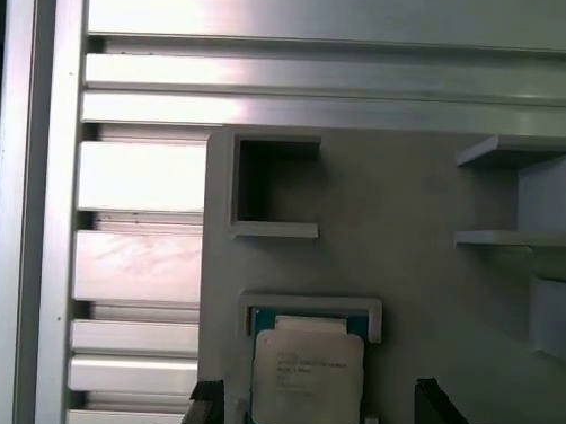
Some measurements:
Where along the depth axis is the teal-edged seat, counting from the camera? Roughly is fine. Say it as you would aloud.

not in this picture

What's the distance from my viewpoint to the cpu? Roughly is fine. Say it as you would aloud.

seventeen centimetres

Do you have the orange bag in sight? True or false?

false

